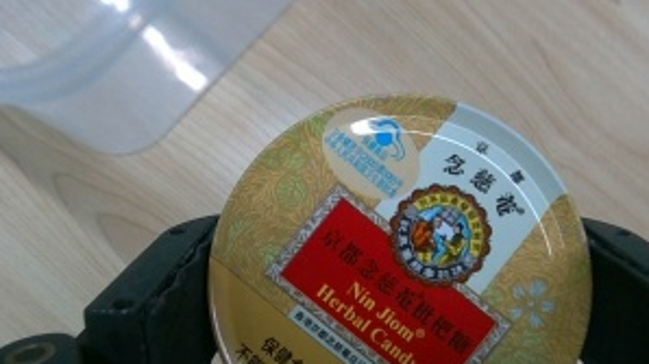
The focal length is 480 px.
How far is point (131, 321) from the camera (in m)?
0.063
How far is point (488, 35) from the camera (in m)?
0.264
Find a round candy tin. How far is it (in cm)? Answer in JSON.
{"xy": [399, 264], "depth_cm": 7.8}
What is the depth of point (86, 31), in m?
0.234
